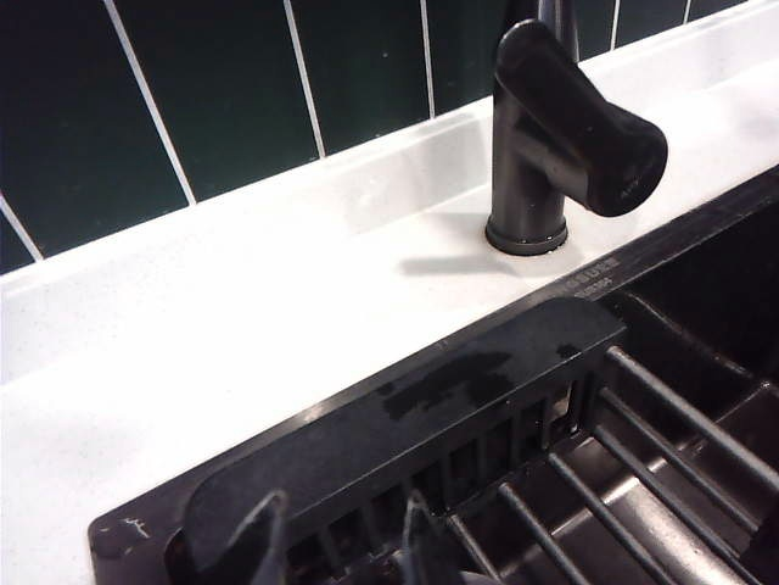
Prompt: From the fingertips, how far forward (along the gripper axis) is the dark slotted rack seen at (487,427) in mm? Tell me briefly.
Response: 124mm.

Prompt: The dark slotted rack seen at (487,427) on the left side of the tool? Return a boolean.
Response: false

